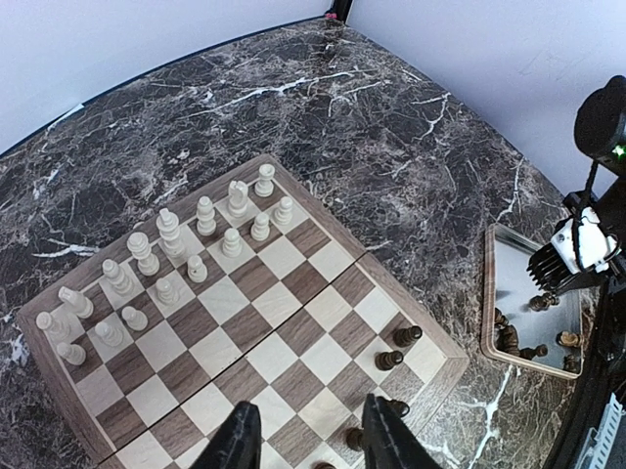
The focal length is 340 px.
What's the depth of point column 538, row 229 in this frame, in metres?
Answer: It's about 0.407 metres away.
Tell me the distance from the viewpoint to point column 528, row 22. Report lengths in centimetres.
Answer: Around 40.0 centimetres.
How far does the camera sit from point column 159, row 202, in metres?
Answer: I'd estimate 0.312 metres.
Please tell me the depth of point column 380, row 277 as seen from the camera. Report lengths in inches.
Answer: Somewhere near 11.4 inches.
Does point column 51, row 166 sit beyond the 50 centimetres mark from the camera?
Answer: No
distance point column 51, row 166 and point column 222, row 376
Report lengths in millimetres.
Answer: My estimate is 305 millimetres.
